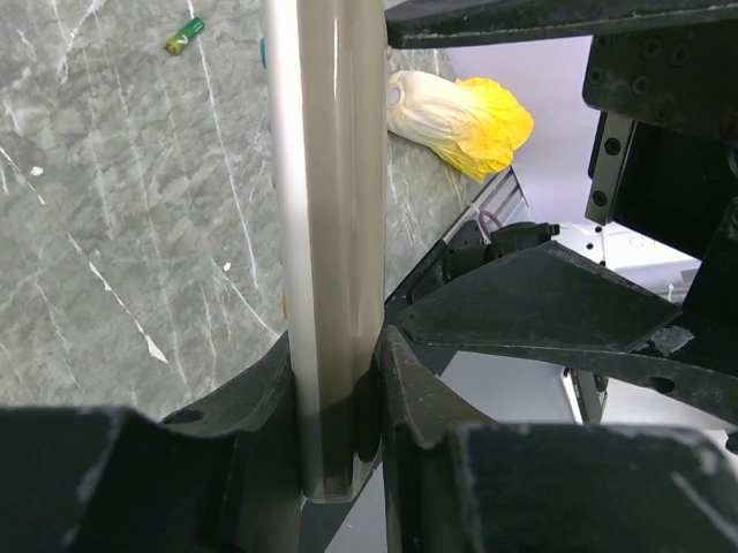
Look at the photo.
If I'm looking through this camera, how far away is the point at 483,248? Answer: 55.6 centimeters
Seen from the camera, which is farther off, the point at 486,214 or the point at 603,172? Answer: the point at 486,214
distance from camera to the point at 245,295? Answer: 38.3 centimeters
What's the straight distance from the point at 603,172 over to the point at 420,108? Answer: 38.2 centimeters
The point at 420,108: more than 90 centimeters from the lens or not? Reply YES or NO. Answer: NO
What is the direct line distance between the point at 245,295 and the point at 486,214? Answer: 41.3 centimeters
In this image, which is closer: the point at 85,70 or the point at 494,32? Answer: the point at 494,32
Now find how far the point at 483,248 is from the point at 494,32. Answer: 48.6 centimeters
